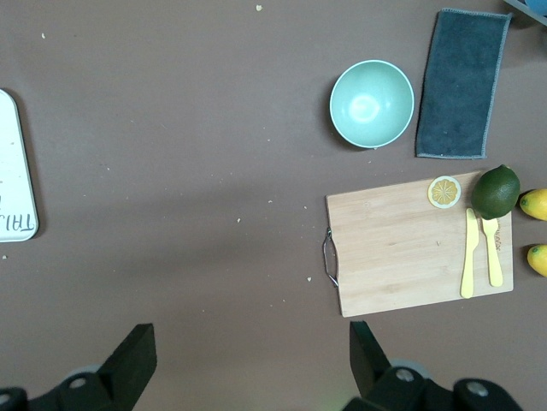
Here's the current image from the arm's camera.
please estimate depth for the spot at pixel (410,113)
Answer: about 0.517m
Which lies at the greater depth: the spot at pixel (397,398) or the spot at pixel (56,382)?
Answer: the spot at pixel (56,382)
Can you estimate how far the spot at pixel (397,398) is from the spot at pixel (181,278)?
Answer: about 0.571m
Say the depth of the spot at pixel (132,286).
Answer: about 0.620m
